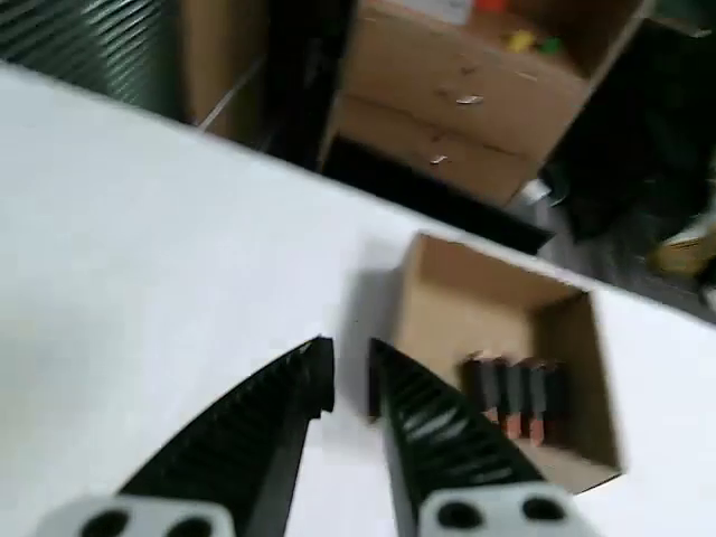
The spot at (484, 330) is it farther from camera than the spot at (544, 510)? Yes
Say the depth of the spot at (606, 47). 935 mm
Camera-to-spot at (260, 422) range? 95 mm
Camera-wise, the spot at (138, 260) or the spot at (328, 184), which is closer? The spot at (138, 260)
What depth would a depth sensor at the camera report for the spot at (584, 214)? 1607 mm
What is the true 3D distance from the spot at (260, 422) to the spot at (138, 260)? 269 mm
